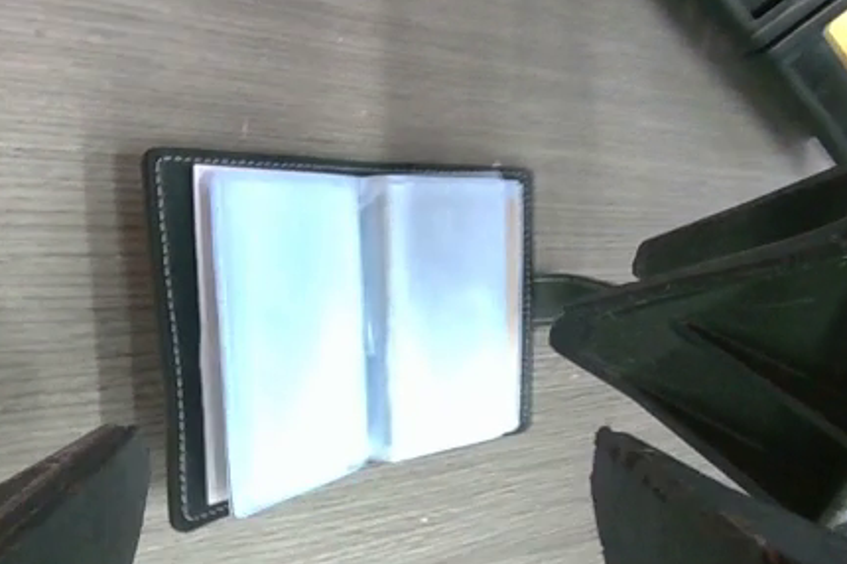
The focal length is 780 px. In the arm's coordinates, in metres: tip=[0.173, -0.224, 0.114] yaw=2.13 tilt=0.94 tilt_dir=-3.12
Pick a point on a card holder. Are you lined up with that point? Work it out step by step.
Card holder: at (168, 166)
Spot straight below the gripper: (212, 399)
Offset right in the image ~ -0.007 m
Offset up in the image ~ 0.062 m
Image right, in the arm's axes = (cos(yaw), sin(yaw)) = (cos(2.13), sin(2.13)) = (-0.531, 0.848)
Image up, in the arm's axes = (-sin(yaw), cos(yaw)) = (-0.848, -0.531)
Move = offset right * image right + offset up * image up = -0.007 * (-0.531, 0.848) + 0.062 * (-0.848, -0.531) = (-0.049, -0.039) m
Target = tip + move = (0.173, -0.224) + (-0.049, -0.039) = (0.124, -0.263) m
Distance to move = sqrt((-0.049)**2 + (-0.039)**2) = 0.063 m
Lined up (within 0.02 m)? 0.063 >= 0.02, so no
